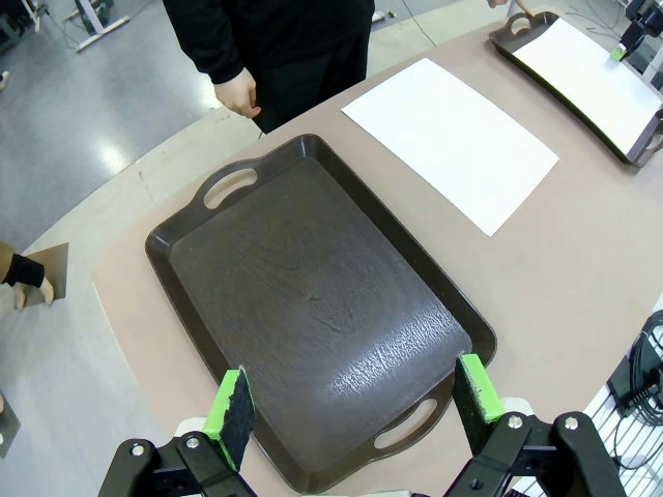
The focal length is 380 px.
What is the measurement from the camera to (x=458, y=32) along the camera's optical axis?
1.954 meters

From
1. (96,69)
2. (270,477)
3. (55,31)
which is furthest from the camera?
(55,31)

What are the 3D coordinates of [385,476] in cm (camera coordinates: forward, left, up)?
(37.2, -6.7, -25.9)

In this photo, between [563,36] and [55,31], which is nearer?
[563,36]

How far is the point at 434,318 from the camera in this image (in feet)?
1.424

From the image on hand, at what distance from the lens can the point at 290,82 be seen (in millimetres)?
753

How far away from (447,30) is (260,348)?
7.500 ft

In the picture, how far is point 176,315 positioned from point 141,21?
2.876 metres

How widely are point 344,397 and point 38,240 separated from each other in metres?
1.960

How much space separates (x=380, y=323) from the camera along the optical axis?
1.431 ft

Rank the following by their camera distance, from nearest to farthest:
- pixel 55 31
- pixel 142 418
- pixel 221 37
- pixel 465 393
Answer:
pixel 465 393, pixel 221 37, pixel 142 418, pixel 55 31

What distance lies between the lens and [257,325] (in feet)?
1.453

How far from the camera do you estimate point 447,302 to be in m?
0.434

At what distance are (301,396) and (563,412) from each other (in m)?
0.334

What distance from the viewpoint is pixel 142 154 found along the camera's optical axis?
1.713 metres

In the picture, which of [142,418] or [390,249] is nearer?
[390,249]

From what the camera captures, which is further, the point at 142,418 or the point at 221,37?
the point at 142,418

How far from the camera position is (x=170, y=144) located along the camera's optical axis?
172.2 cm

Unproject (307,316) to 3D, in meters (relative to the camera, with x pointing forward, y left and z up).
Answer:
(0.444, 0.024, -0.078)

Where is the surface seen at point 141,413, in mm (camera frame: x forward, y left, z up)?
(1245, 729, -637)

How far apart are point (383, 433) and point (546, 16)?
929 mm

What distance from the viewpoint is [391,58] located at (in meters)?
1.869

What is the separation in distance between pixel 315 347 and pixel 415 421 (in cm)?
14.7
